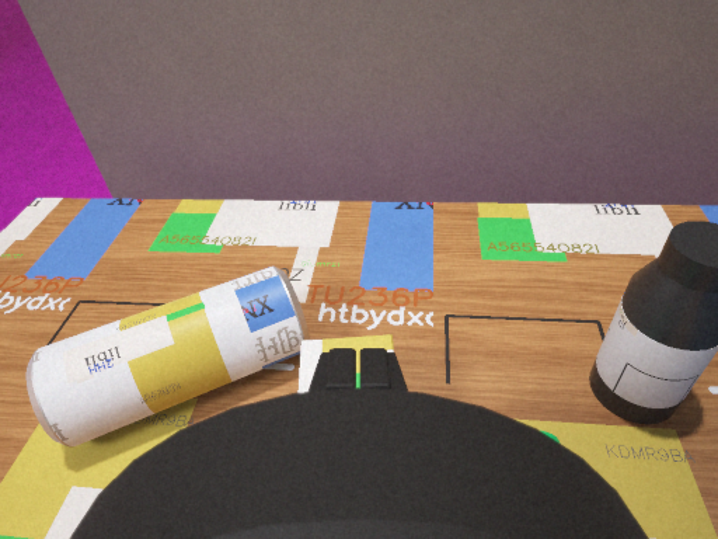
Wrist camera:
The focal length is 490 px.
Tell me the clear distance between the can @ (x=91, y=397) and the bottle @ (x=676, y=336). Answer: about 15.4 cm
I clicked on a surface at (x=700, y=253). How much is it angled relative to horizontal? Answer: about 0°
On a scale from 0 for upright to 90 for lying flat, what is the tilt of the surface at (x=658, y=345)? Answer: about 1°
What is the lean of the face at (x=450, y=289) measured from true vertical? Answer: about 90°
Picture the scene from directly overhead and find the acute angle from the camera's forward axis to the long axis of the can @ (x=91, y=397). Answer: about 68°
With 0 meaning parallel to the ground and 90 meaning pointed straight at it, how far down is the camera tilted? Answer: about 43°
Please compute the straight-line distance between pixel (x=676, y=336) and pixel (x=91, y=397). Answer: about 26.3 cm
